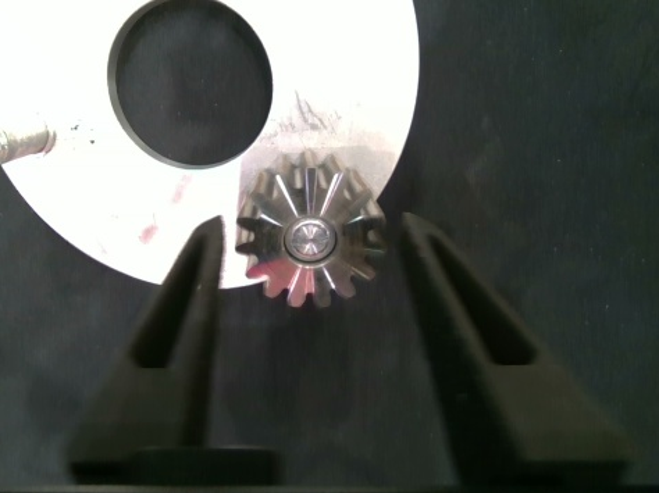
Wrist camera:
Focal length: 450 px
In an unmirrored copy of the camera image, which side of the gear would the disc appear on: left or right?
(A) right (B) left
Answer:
B
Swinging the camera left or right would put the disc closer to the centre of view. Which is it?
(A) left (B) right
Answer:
A
